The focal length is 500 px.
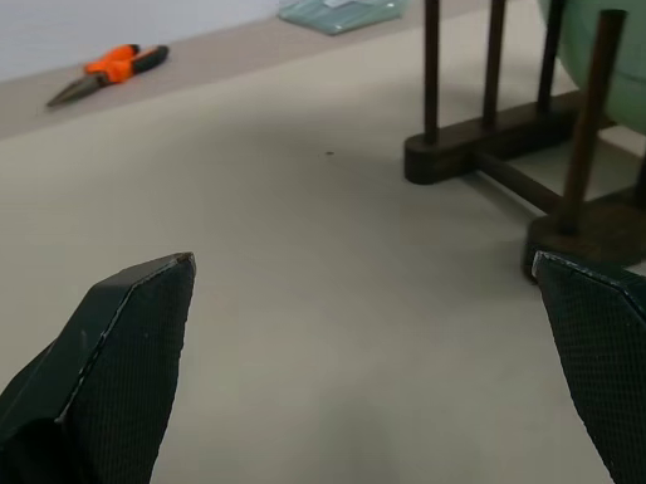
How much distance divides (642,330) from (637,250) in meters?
0.14

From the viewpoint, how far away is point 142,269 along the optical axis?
0.09 metres

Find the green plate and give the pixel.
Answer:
[640,63]

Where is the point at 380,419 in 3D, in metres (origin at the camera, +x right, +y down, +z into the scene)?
(0.017, 0.051, 0.145)

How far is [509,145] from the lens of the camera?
0.866 ft

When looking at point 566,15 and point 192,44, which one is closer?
point 566,15

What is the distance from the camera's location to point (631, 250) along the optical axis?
0.19 metres

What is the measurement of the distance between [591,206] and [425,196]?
75 millimetres

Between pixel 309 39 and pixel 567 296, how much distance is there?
48.2 centimetres

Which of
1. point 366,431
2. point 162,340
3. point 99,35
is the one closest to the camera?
point 162,340

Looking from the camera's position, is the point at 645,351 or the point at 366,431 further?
the point at 366,431

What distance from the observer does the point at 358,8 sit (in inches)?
21.35

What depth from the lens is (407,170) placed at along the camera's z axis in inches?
10.18

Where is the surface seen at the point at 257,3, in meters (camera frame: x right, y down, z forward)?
(-0.081, -0.293, 0.597)

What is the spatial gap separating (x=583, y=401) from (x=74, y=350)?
8.1cm

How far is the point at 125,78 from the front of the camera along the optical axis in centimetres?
46.1

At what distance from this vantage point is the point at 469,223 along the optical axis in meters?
0.22

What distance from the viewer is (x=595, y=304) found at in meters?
0.08
